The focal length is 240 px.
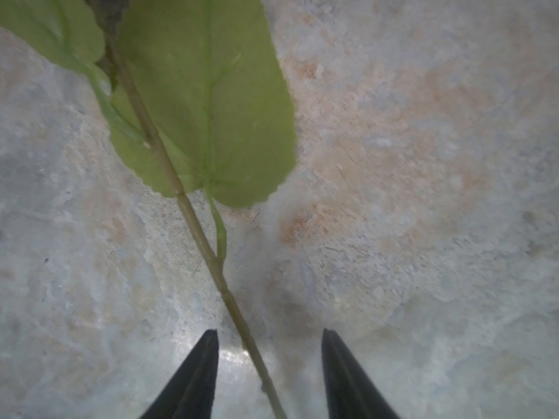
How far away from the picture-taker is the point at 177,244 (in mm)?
105

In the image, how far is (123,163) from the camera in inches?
3.94

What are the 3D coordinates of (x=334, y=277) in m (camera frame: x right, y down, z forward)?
(0.025, 0.028, 0.106)

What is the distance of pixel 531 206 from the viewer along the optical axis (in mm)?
105

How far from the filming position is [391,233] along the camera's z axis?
0.105 m

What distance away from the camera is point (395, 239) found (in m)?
0.105

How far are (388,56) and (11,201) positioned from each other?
6.94 inches

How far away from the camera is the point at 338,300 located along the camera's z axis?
107mm

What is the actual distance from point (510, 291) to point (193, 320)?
14.3 cm

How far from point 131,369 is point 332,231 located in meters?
0.112

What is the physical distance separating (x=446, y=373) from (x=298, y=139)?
121 mm

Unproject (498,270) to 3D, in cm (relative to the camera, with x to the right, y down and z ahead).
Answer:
(9.7, 2.5, 10.7)

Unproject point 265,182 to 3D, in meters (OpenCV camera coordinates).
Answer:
(-0.006, -0.011, 0.102)

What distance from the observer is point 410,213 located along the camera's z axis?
0.104 metres

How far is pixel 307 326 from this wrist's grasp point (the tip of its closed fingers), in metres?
0.020

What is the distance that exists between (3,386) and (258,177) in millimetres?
156

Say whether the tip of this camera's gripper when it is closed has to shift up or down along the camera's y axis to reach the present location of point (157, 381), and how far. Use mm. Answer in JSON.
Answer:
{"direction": "down", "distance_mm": 25}

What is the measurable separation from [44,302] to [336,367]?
13.2cm

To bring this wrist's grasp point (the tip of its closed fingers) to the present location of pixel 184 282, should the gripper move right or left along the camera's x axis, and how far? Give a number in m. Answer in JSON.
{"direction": "left", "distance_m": 0.041}

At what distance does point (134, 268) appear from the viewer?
10.5 centimetres

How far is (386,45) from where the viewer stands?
99 mm

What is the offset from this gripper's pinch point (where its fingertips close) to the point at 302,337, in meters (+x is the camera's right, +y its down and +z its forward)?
(0.013, 0.004, 0.013)
